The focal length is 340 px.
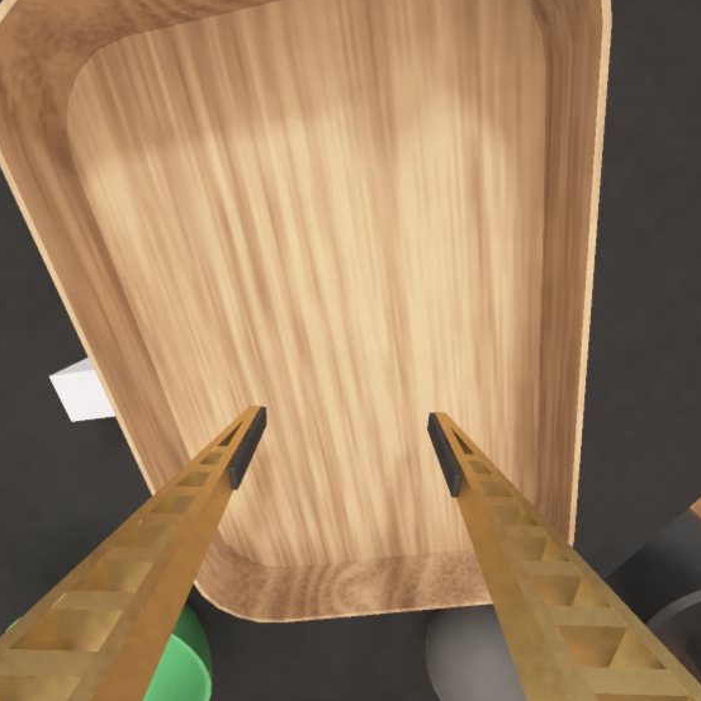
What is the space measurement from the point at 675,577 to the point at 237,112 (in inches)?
12.73

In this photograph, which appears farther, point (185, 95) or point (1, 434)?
point (1, 434)

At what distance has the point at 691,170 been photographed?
0.426 ft

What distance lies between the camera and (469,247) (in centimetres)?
13.9

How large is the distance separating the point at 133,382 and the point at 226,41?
0.442 ft

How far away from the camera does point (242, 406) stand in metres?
0.17

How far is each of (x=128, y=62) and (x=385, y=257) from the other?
0.379 ft

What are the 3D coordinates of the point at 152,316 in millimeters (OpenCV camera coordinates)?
(-89, -15, 152)

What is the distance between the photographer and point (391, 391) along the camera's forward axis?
0.531ft

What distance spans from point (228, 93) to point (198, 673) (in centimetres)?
31.5

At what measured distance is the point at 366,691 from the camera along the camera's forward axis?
0.25 meters

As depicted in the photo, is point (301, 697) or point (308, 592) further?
point (301, 697)

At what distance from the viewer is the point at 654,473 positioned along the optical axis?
0.584 ft

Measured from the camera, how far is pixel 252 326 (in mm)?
152

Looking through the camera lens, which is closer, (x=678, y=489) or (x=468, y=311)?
(x=468, y=311)

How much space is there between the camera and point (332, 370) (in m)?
0.16

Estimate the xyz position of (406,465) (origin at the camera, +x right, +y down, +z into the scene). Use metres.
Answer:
(0.029, 0.061, 0.177)
